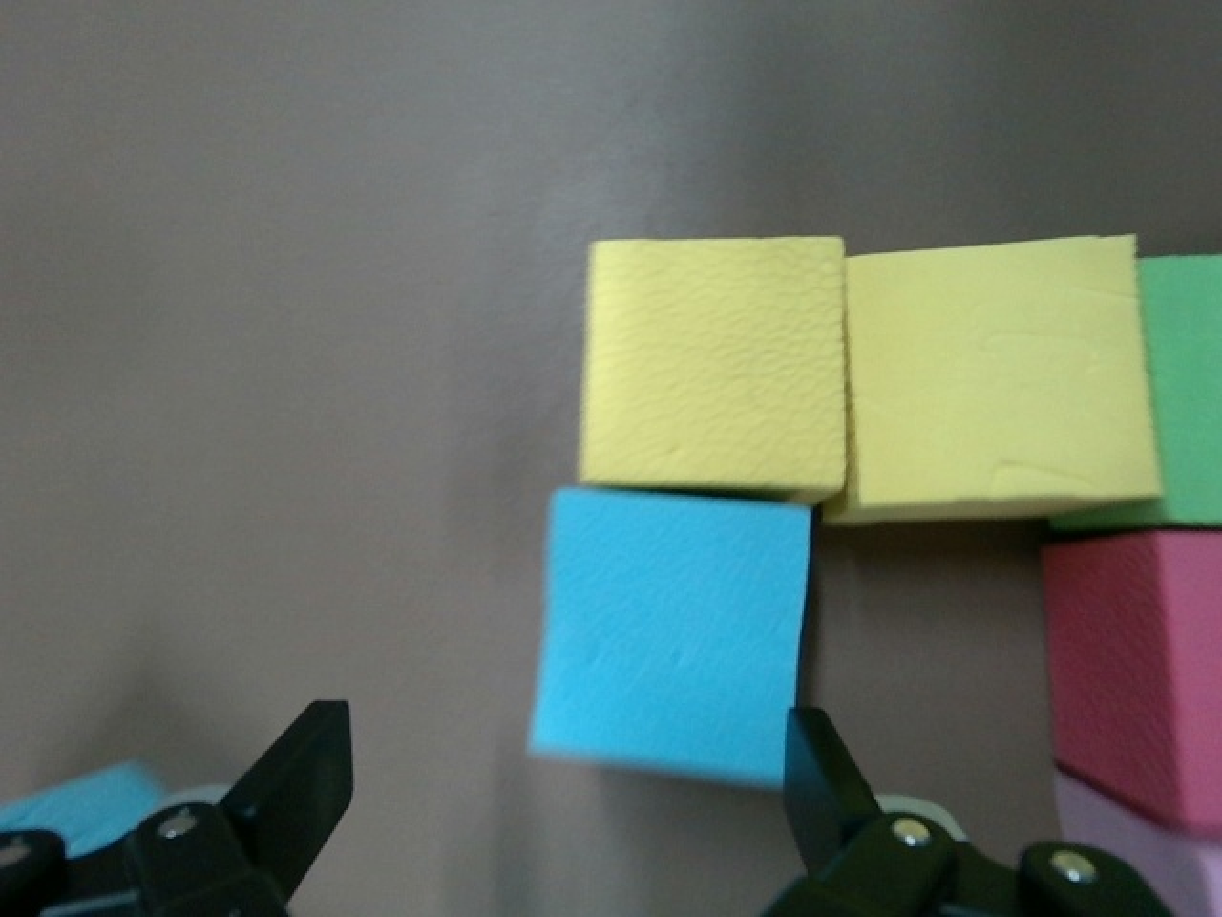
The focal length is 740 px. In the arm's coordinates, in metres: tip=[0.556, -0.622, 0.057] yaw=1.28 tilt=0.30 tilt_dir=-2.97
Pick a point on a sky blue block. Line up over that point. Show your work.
Sky blue block: at (676, 593)
Where the gripper would land: (570, 746)
Offset right in the picture ≈ 0.025 m
Offset up in the picture ≈ 0.034 m
Picture right, in the arm's axes = (cos(yaw), sin(yaw)) = (cos(1.28), sin(1.28)) = (0.287, 0.958)
Picture up, in the arm's axes = (-sin(yaw), cos(yaw)) = (-0.958, 0.287)
Move = offset right * picture right + offset up * picture up = 0.025 * (0.287, 0.958) + 0.034 * (-0.958, 0.287) = (-0.025, 0.034) m
Goal = tip + move = (0.556, -0.622) + (-0.025, 0.034) = (0.531, -0.588) m
Length of the move = sqrt((-0.025)^2 + 0.034^2) = 0.042 m
Lined up before moving (within 0.02 m)? 0.042 >= 0.02, so no
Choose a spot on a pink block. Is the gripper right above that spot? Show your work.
Pink block: at (1131, 600)
Where the gripper would land: (570, 746)
Offset right in the picture ≈ 0.127 m
Offset up in the picture ≈ 0.029 m
Picture right, in the arm's axes = (cos(yaw), sin(yaw)) = (cos(1.28), sin(1.28)) = (0.287, 0.958)
Picture up, in the arm's axes = (-sin(yaw), cos(yaw)) = (-0.958, 0.287)
Move = offset right * picture right + offset up * picture up = 0.127 * (0.287, 0.958) + 0.029 * (-0.958, 0.287) = (0.009, 0.130) m
Goal = tip + move = (0.556, -0.622) + (0.009, 0.130) = (0.565, -0.492) m
Length of the move = sqrt(0.009^2 + 0.130^2) = 0.130 m
Lined up (within 0.02 m)? 0.130 >= 0.02, so no
